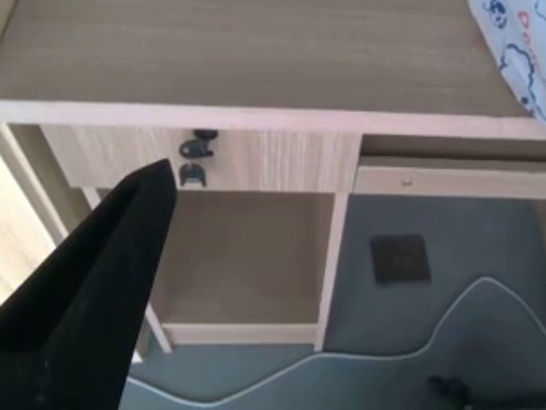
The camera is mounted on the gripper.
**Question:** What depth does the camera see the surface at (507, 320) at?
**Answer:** 1059 millimeters

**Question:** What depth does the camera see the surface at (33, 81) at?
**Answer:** 486 millimeters

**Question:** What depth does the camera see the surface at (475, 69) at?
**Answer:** 504 millimeters

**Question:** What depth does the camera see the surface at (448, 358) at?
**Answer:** 1024 millimeters

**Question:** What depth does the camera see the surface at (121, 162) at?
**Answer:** 551 millimeters

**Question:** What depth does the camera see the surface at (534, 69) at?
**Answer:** 436 millimeters

